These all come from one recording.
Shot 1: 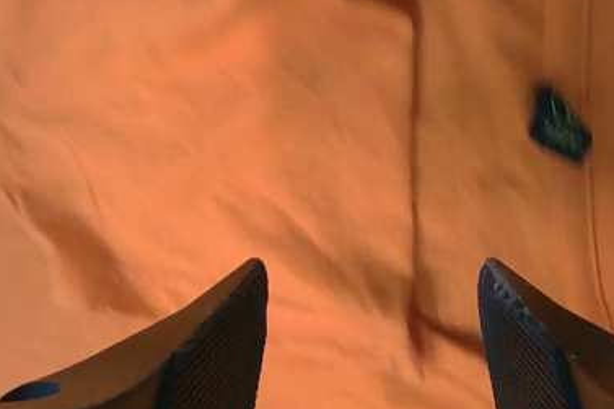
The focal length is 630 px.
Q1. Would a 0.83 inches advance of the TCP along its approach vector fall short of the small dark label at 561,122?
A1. yes

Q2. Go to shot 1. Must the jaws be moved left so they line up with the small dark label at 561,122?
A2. no

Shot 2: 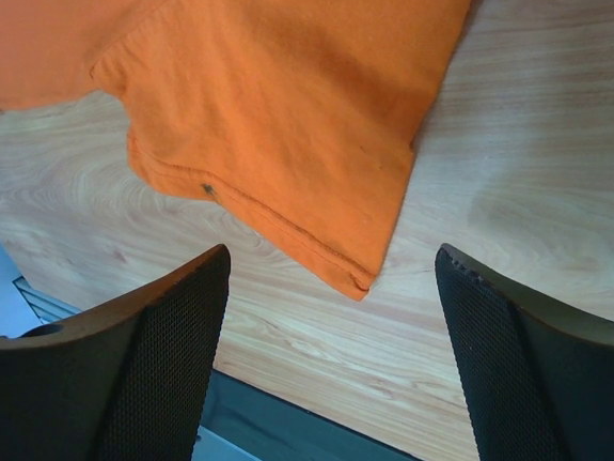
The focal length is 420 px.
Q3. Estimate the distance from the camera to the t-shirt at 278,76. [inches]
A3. 6.8 inches

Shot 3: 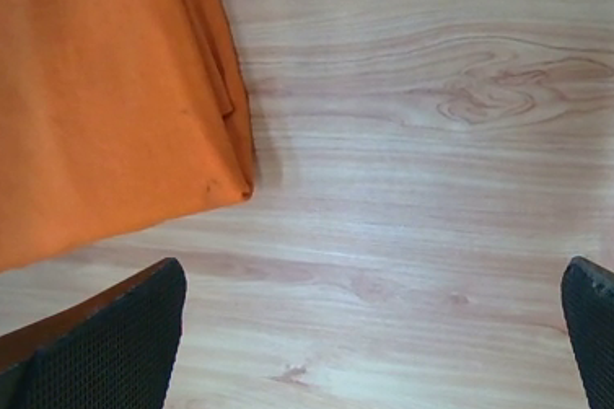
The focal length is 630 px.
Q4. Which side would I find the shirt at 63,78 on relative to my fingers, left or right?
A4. left

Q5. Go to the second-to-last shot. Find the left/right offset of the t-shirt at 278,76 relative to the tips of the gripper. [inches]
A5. left by 0.9 inches

